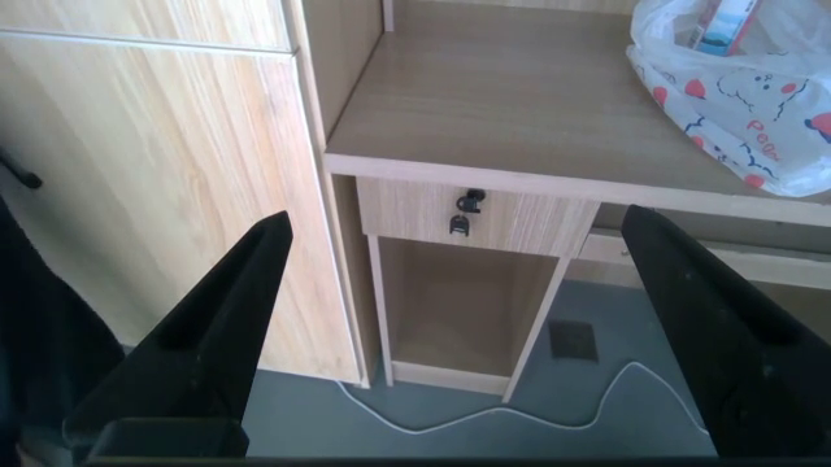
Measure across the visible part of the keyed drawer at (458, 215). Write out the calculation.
Physical size: about 27.5 cm
Endpoints: (360, 205), (587, 230)
Size in pixels = sqrt((587 - 360)^2 + (230 - 205)^2) = 228 px
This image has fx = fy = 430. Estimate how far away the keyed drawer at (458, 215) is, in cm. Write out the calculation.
Depth = focal length * physical size / size in pixels = 430 * 27.5 / 228 = 51.9 cm
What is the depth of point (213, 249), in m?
0.609
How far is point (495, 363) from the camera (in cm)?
88.6
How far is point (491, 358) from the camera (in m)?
0.893
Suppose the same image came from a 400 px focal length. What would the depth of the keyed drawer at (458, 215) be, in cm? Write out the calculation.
Depth = focal length * physical size / size in pixels = 400 * 27.5 / 228 = 48.2 cm
